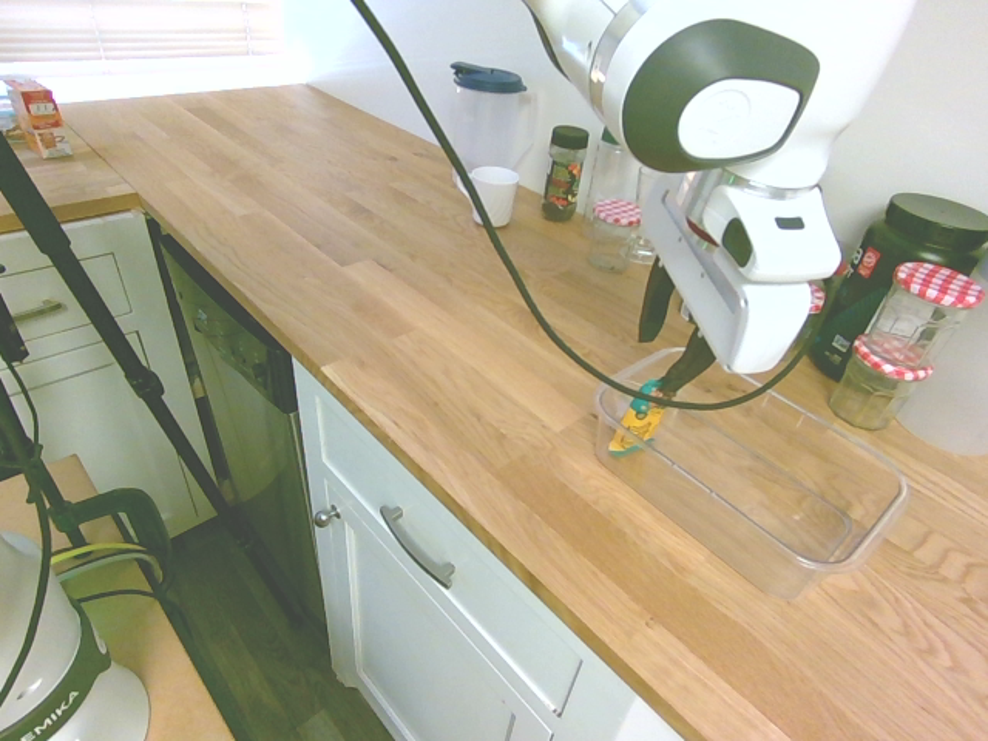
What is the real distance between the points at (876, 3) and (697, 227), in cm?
16.6
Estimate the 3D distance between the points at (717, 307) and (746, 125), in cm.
15.3
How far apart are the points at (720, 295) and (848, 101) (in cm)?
14.5
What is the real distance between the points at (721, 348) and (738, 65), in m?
0.206
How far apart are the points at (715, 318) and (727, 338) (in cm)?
2.1
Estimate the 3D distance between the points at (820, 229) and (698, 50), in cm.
16.2
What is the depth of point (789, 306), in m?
0.403
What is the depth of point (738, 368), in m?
0.437
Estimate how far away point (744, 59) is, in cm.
30.3
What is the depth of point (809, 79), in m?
0.319
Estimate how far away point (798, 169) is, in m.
0.384
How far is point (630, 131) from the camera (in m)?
0.338
